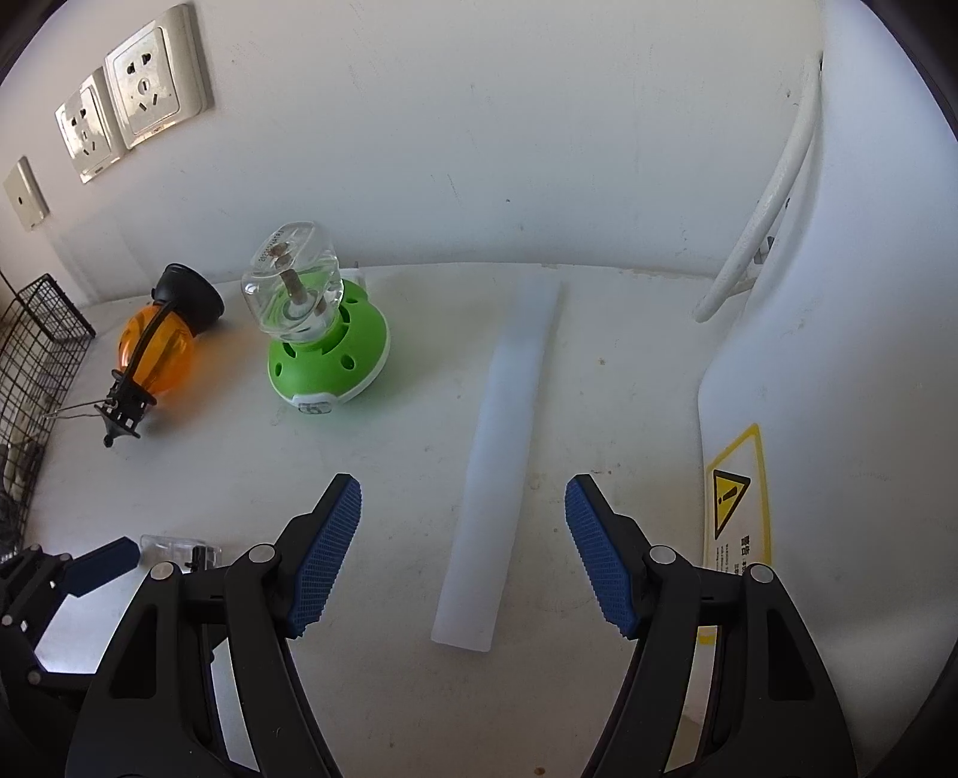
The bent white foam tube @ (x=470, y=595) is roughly 1.0 in across.
